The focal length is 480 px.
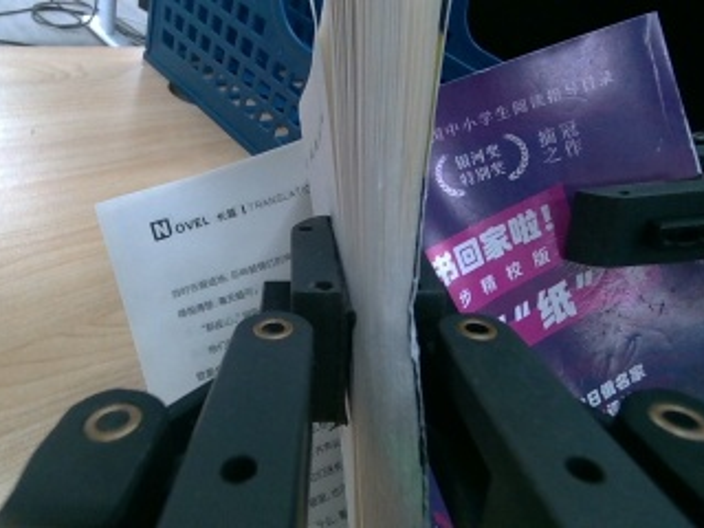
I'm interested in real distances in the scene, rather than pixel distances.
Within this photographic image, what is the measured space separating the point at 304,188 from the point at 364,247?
0.055m

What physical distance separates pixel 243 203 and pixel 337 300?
0.061m

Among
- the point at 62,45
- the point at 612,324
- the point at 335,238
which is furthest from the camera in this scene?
the point at 62,45

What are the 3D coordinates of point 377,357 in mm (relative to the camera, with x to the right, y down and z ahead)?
(4, 15, 76)

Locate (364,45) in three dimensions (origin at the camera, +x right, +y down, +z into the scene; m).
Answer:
(0.002, -0.034, 0.073)

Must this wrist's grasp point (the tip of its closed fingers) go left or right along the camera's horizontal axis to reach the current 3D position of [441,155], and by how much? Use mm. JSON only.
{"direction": "right", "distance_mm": 29}

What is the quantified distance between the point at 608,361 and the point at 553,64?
0.291ft

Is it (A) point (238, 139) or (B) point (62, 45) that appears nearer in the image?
(A) point (238, 139)

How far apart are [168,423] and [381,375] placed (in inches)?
1.28

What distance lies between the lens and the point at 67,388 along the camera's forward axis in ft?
0.574

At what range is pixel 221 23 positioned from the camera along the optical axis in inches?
13.12

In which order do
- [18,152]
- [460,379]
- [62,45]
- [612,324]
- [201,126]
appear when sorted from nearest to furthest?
[460,379] → [612,324] → [18,152] → [201,126] → [62,45]

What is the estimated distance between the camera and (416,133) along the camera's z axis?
0.248 ft

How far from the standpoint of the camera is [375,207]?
77 mm

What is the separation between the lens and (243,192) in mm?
128

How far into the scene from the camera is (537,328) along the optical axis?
145 mm

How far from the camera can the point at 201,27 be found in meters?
0.345

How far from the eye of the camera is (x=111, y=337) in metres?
0.198

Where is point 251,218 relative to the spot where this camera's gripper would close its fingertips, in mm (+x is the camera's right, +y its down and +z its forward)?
(-24, -8, 20)

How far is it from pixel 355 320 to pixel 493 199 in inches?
3.13

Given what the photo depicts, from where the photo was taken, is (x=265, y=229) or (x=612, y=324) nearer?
(x=265, y=229)

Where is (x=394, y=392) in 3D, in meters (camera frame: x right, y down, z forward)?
(0.006, 0.020, 0.074)

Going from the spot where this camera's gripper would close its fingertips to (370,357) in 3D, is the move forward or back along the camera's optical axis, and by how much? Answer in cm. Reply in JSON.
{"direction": "back", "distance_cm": 3.1}

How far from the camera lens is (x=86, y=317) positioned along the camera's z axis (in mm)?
200

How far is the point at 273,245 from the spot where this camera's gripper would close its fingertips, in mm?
26

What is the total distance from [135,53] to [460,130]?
0.367 meters

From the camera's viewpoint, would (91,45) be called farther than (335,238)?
Yes
